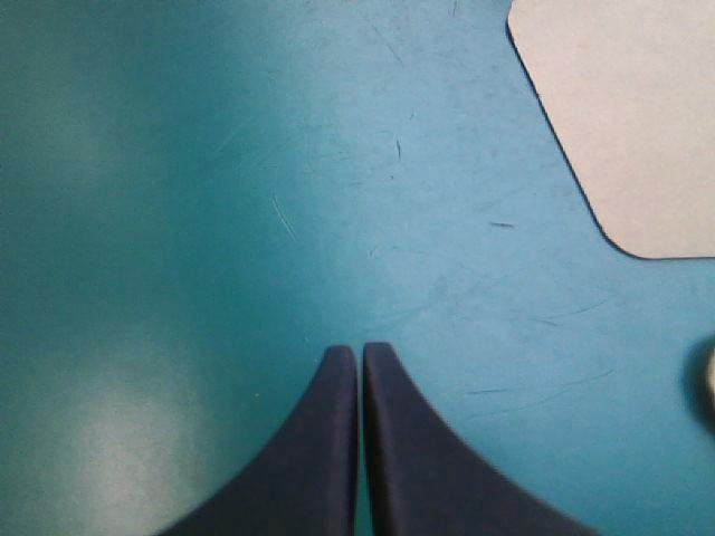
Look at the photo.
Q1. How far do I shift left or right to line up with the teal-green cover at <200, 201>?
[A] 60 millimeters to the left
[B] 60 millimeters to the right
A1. [A] 60 millimeters to the left

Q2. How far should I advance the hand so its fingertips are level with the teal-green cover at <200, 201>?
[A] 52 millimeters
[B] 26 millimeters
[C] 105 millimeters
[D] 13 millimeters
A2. [C] 105 millimeters

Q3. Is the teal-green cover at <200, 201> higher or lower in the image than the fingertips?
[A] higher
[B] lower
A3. [A] higher

